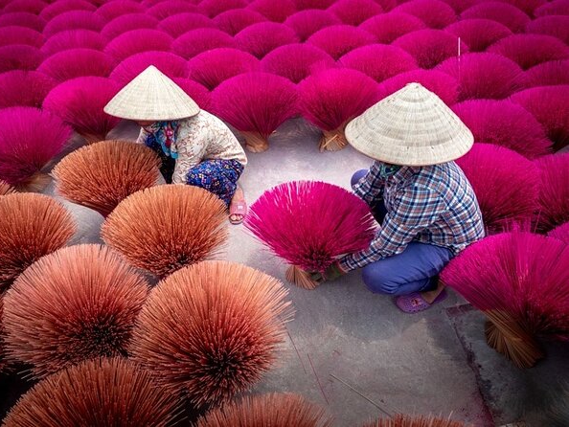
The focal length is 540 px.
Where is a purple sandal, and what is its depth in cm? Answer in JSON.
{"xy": [417, 302], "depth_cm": 203.9}
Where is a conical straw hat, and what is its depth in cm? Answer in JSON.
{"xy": [410, 129], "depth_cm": 175.4}
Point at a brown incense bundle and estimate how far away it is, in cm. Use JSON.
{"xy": [212, 330], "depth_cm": 157.1}
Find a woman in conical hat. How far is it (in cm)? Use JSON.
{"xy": [411, 196], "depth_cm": 179.0}
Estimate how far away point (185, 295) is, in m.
1.646
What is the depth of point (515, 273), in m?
1.661
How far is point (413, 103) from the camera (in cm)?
176.1
